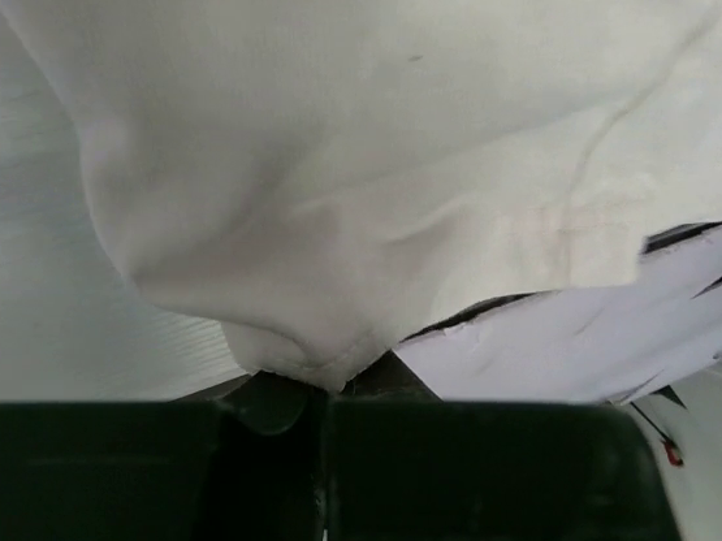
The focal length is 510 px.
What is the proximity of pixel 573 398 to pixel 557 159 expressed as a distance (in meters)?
0.423

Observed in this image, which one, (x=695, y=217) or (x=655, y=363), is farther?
(x=655, y=363)

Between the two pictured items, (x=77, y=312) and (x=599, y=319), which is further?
(x=599, y=319)

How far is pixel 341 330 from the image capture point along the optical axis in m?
0.116

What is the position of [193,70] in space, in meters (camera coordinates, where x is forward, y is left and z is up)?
(0.077, 0.026, 0.030)

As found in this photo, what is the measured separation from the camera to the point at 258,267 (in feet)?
0.358

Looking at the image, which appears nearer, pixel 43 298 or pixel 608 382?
pixel 43 298

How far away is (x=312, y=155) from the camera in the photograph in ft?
0.328

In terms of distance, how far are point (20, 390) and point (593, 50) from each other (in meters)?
0.161

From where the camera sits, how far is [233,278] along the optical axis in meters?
0.108

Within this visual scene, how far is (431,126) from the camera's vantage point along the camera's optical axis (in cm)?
10.8

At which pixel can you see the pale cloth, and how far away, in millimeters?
[389, 138], 106 millimeters

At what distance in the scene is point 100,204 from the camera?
0.091 m

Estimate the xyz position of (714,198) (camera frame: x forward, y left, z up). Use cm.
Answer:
(18.4, -13.0, 2.6)

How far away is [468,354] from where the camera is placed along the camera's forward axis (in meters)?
0.245

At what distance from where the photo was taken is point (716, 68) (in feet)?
0.425

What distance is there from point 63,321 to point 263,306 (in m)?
0.048

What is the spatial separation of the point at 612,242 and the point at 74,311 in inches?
6.07
